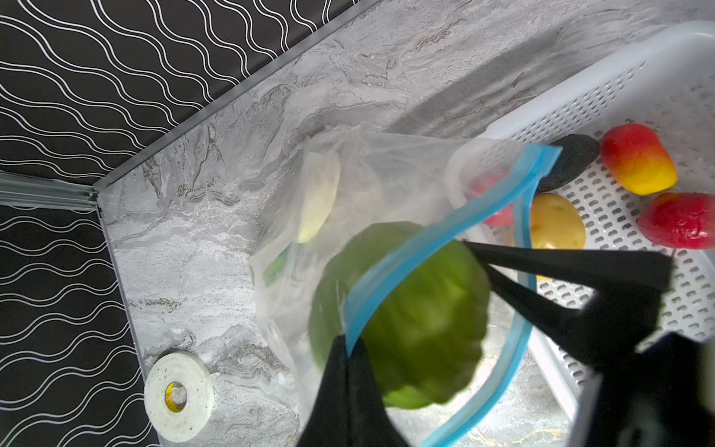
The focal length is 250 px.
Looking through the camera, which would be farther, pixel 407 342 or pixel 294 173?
pixel 294 173

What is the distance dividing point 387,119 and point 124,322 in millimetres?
601

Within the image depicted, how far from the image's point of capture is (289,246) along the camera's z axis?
380 mm

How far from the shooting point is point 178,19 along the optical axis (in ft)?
1.099

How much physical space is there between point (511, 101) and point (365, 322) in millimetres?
374

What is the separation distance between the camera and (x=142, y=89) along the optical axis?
15.47 inches

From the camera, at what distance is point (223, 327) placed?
39.4 centimetres

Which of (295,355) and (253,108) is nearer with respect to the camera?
(295,355)

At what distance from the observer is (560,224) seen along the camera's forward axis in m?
0.264

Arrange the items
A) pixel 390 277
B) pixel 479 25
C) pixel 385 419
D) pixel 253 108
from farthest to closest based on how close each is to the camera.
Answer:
pixel 253 108, pixel 479 25, pixel 390 277, pixel 385 419

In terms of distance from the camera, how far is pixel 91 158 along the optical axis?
45.5 cm

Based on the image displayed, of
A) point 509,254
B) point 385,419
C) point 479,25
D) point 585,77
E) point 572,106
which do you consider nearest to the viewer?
point 385,419

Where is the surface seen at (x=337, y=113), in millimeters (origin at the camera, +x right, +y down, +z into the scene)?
(-22, -139, 388)

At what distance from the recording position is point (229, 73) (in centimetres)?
43.5

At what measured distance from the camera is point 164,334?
0.414 m

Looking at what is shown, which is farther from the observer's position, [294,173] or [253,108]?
[253,108]

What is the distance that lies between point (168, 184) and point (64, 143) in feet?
0.534

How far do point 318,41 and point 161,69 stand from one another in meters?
0.245

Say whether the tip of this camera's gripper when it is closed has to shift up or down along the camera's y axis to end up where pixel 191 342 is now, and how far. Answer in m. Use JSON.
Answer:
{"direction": "down", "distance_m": 0.150}

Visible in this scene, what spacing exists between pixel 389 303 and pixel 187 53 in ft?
1.506

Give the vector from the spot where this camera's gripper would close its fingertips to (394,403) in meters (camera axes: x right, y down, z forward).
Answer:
(0.017, 0.020, 0.003)

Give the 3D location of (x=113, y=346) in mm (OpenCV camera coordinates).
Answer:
(-428, 232, 449)

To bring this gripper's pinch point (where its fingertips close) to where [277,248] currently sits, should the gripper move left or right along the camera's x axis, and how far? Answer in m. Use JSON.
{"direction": "left", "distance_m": 0.113}

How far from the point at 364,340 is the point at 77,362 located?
566 mm

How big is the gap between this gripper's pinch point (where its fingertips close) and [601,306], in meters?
0.112

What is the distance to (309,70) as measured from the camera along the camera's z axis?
405 millimetres

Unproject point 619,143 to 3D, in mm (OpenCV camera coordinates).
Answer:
(291, -66, 271)
